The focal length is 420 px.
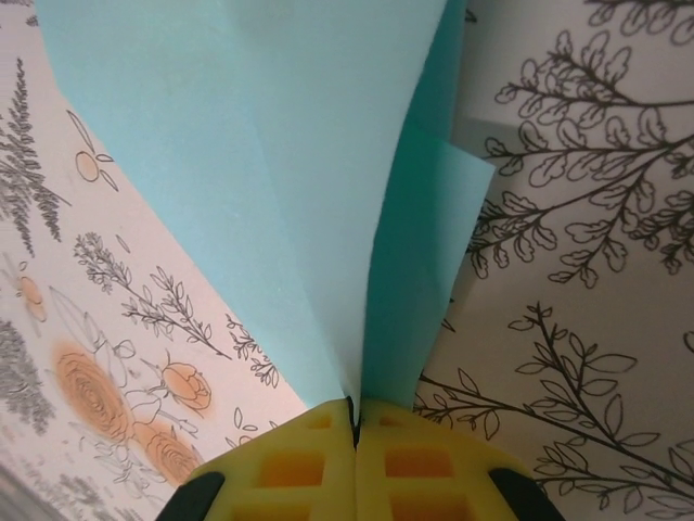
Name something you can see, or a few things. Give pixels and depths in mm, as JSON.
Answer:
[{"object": "table", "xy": [564, 217], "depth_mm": 62}, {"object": "sheet", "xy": [251, 142], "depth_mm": 82}]

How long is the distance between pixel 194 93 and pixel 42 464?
0.212m

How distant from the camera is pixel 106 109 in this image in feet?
0.319

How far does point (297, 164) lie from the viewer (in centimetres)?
7.9

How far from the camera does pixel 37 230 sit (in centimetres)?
13.1

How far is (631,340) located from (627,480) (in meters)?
0.027

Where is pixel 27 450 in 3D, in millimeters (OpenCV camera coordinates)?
(-158, 94, 206)

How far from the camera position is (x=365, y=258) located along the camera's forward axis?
0.079 metres

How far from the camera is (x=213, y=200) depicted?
0.302ft

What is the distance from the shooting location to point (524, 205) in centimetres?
6.4

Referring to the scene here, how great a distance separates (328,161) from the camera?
76 mm

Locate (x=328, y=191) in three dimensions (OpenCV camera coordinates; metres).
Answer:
(-0.004, -0.013, 0.078)

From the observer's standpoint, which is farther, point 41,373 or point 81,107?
point 41,373

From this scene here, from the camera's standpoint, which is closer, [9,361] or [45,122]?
[45,122]

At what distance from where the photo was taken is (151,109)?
3.57 inches

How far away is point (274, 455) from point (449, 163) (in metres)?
0.055

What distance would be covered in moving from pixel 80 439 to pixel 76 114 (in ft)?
0.444

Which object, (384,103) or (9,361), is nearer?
(384,103)
